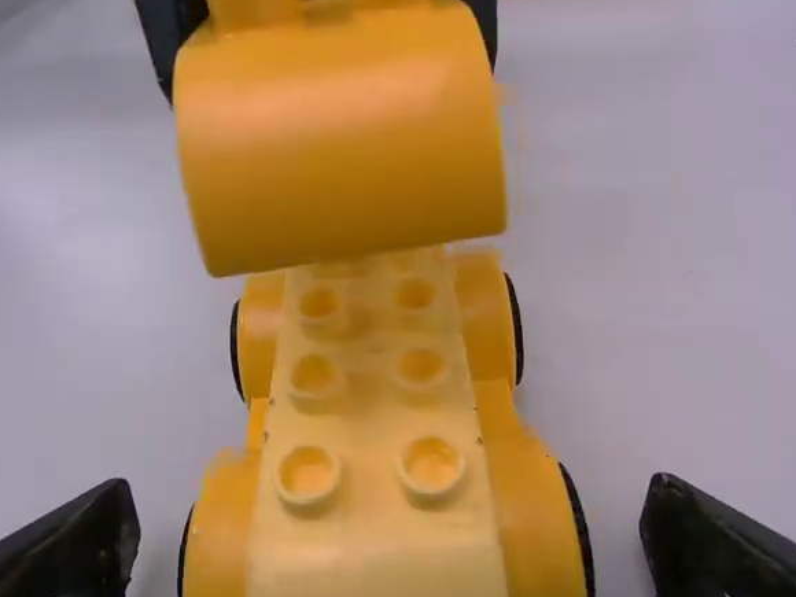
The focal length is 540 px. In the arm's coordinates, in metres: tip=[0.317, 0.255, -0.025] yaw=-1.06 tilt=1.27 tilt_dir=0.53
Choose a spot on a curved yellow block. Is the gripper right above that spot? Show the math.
Curved yellow block: at (338, 139)
Where the gripper would land: (391, 507)
Offset right in the image ≈ -0.001 m
Offset up in the image ≈ 0.005 m
Image right, in the arm's axes = (cos(yaw), sin(yaw)) = (cos(-1.06), sin(-1.06)) = (0.489, -0.872)
Image up, in the arm's axes = (-sin(yaw), cos(yaw)) = (0.872, 0.489)
Move = offset right * image right + offset up * image up = -0.001 * (0.489, -0.872) + 0.005 * (0.872, 0.489) = (0.004, 0.003) m
New position = tip + move = (0.317, 0.255) + (0.004, 0.003) = (0.321, 0.258) m
Length of the move = sqrt(0.004^2 + 0.003^2) = 0.005 m
Lined up (within 0.02 m)? 0.005 < 0.02, so yes
